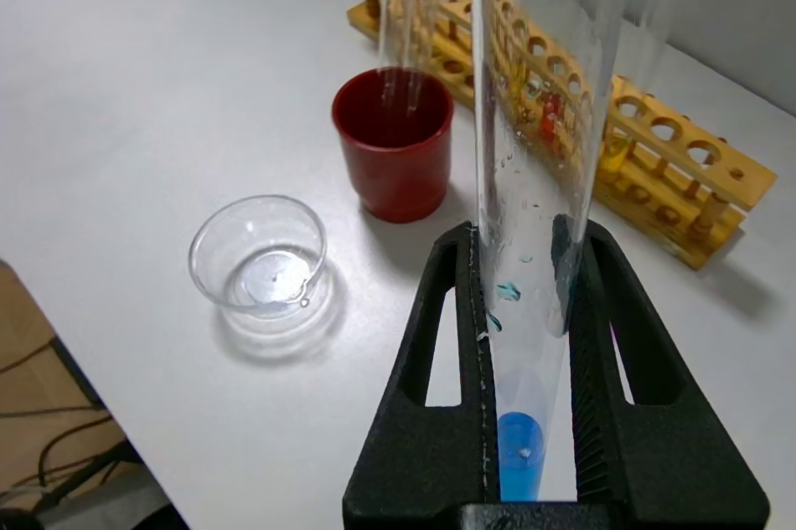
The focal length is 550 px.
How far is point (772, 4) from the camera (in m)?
0.465
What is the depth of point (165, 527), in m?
0.712
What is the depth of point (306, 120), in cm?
47.4
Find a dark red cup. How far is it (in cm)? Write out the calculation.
Position in the image: (408, 193)
Endpoints: (341, 145), (450, 145)
Apparent size = 450 - 341 = 109 px
Real size: about 7.1 cm
Distance = focal length * real size / apparent size = 550 * 7.1 / 109 = 35.8 cm
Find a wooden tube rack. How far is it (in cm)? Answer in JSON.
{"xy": [672, 203], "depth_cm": 42.7}
